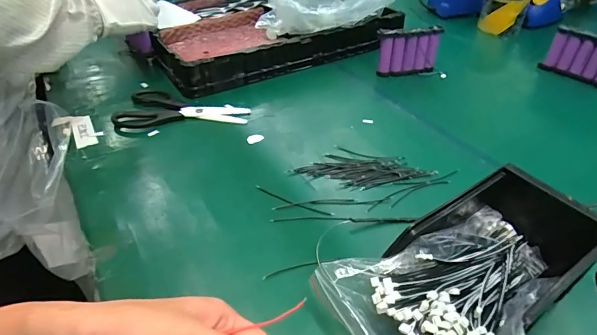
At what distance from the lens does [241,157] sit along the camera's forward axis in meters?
0.50

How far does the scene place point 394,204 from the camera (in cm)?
44.0

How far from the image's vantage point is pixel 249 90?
650 millimetres

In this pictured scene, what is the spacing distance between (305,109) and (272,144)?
119mm

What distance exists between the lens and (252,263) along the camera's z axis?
37.0 centimetres

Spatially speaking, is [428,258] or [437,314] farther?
[428,258]

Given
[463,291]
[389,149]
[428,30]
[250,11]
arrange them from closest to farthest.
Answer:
1. [463,291]
2. [389,149]
3. [428,30]
4. [250,11]

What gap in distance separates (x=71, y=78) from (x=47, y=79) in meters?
0.04

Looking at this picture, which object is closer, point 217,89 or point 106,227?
point 106,227

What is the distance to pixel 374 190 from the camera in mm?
454

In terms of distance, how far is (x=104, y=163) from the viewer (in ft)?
1.61

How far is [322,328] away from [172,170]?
27.5 cm

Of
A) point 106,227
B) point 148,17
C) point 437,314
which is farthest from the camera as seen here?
point 148,17

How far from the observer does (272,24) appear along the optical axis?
735 millimetres

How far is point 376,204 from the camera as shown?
0.44m

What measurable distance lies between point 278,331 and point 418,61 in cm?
55.0

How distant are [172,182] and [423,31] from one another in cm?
48.8

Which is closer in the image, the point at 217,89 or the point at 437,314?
the point at 437,314

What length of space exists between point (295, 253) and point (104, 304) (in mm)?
182

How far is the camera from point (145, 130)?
0.54 metres

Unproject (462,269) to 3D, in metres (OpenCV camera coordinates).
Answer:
(0.137, 0.085, 0.317)

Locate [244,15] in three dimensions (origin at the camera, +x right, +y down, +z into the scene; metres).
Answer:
(-0.110, -0.310, 0.777)

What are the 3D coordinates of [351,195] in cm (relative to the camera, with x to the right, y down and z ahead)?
(6.3, 3.3, 44.8)
